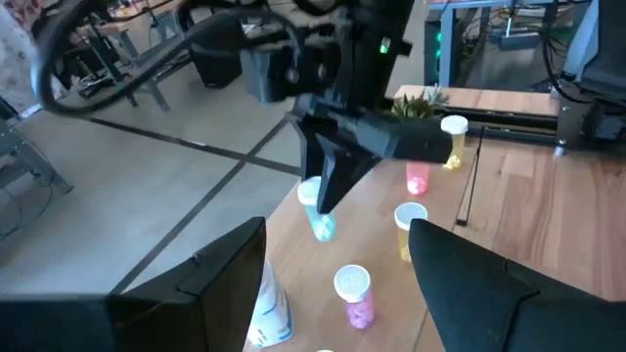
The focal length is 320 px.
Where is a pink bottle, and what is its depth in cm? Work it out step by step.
Location: (353, 283)
Endpoints: (342, 299), (371, 295)
Span in the image = √((371 - 342)² + (299 - 295)²) = 29 px
Physical span ≈ 2.2 cm
Distance from the camera = focal length · physical span / span in the image = 320 · 2.2 / 29 = 24.3 cm
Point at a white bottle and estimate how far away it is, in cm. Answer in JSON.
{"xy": [270, 331], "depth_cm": 25.1}
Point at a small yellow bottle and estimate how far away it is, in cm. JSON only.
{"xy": [460, 122], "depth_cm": 34.1}
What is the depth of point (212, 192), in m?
2.047
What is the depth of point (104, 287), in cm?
161.3
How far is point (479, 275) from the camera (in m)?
0.070
